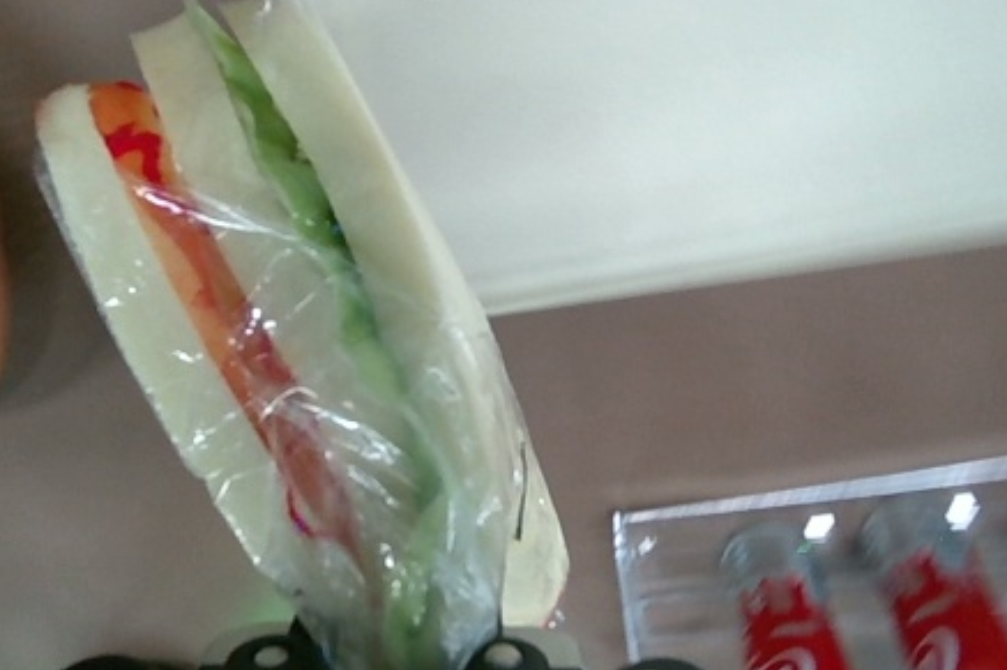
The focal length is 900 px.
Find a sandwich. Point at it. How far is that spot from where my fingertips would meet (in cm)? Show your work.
Where the fingertips would meet: at (414, 581), depth ≈ 16.3 cm
Sandwich: at (279, 309), depth ≈ 11.7 cm
Ahead = object depth - fingertip depth = 11.7 - 16.3 = -4.6 cm
Right of the fingertips ≈ -1.4 cm
Down from the fingertips ≈ -5.1 cm
Straight-line distance = √(ahead² + right² + down²) = √((-4.6)² + (-1.4)² + (-5.1)²) = 7.0 cm
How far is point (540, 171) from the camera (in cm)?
40.5
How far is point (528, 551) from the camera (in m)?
0.13
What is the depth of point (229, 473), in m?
0.12
